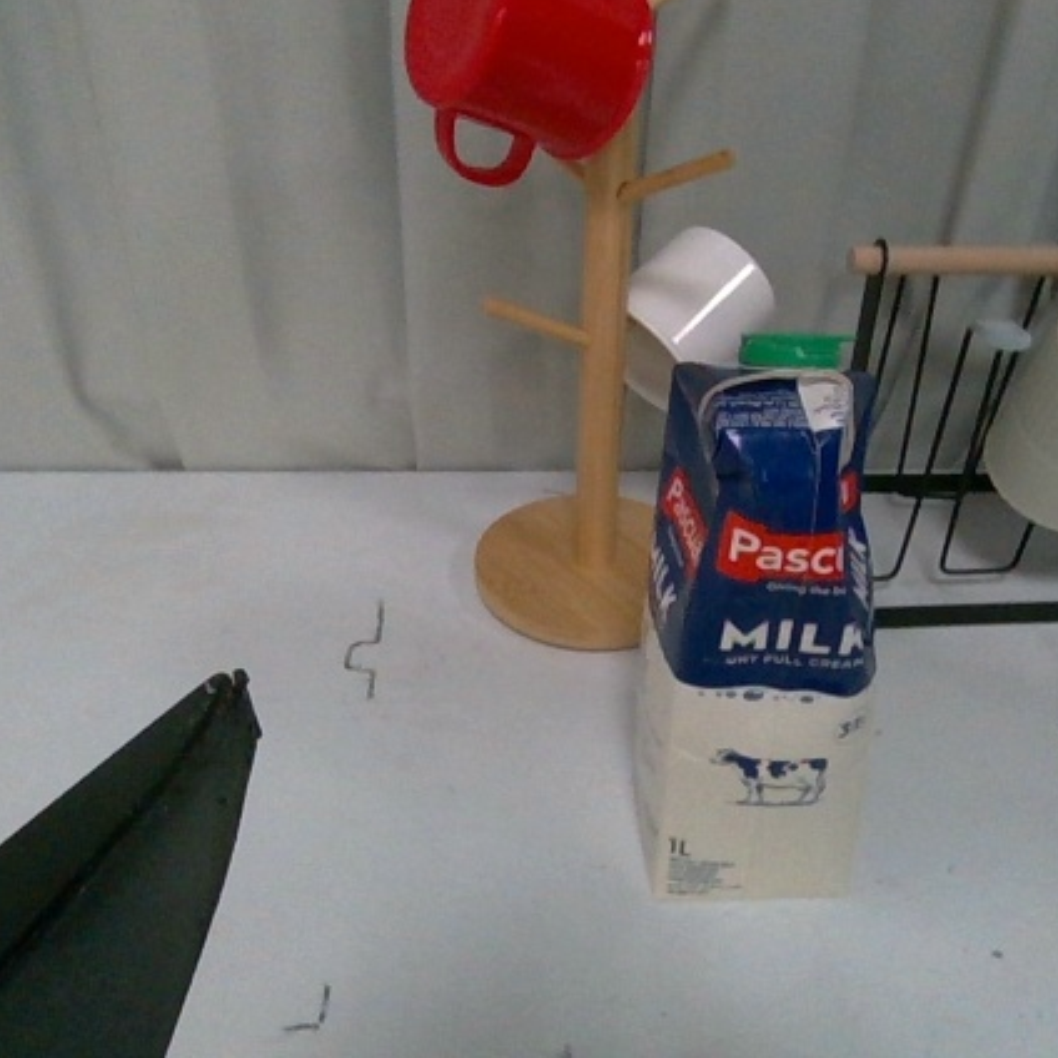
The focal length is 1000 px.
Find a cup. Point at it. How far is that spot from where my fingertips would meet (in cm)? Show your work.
Where the fingertips would meet: at (638, 684), depth ≈ 10.2 cm
Cup: at (527, 36), depth ≈ 33.6 cm
Ahead = object depth - fingertip depth = 33.6 - 10.2 = 23.4 cm
Right of the fingertips ≈ -1.7 cm
Down from the fingertips ≈ -17.0 cm
Distance = √(ahead² + right² + down²) = √(23.4² + (-1.7)² + (-17.0)²) = 29.0 cm
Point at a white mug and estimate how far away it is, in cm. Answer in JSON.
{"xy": [697, 295], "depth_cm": 45.9}
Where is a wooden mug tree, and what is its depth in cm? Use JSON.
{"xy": [560, 565], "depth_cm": 52.0}
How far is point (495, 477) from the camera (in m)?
0.620
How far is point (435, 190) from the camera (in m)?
0.494
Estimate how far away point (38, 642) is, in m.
0.483
